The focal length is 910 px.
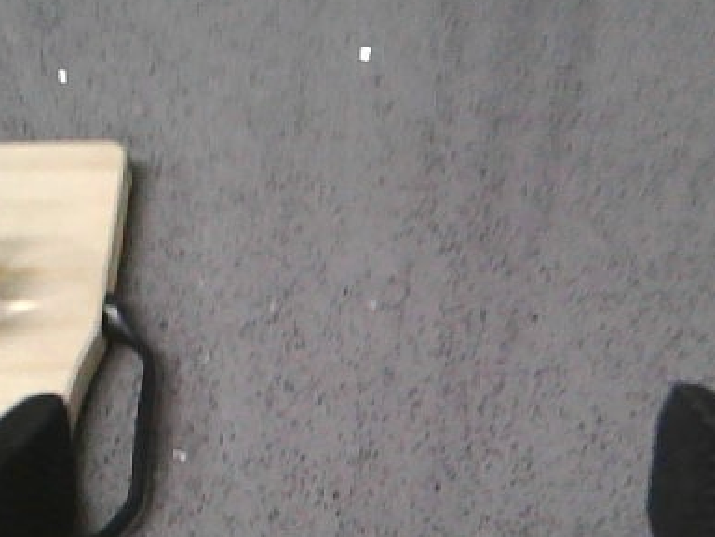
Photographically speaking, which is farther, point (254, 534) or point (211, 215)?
point (211, 215)

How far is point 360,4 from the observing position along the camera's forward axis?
1.635 ft

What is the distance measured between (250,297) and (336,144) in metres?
0.096

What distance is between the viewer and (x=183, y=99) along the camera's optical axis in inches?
17.57

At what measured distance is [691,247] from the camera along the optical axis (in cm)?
39.4

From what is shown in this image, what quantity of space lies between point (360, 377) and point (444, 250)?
2.84 inches

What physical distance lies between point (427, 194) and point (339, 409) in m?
0.116

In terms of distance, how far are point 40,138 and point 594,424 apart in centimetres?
27.7

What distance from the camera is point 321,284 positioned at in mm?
378

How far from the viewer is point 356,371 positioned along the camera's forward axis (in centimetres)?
35.3

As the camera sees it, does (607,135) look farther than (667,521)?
Yes

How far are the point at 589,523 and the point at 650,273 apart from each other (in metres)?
0.116

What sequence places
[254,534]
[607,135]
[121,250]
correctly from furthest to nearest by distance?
[607,135] > [121,250] > [254,534]

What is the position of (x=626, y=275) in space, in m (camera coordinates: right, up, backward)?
(0.113, -0.003, -0.384)

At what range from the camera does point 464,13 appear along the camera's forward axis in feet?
1.622

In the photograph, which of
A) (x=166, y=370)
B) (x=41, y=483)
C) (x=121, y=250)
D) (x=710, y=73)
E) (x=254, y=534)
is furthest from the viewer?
(x=710, y=73)

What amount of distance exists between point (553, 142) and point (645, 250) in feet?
0.239

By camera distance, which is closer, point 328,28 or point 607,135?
point 607,135

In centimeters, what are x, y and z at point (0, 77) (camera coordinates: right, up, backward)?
(-17.7, 9.5, -45.3)

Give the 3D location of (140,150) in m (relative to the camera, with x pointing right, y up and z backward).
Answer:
(-0.101, 0.055, -0.424)

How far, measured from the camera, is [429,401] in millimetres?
345

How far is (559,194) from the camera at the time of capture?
1.352ft

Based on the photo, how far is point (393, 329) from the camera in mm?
365
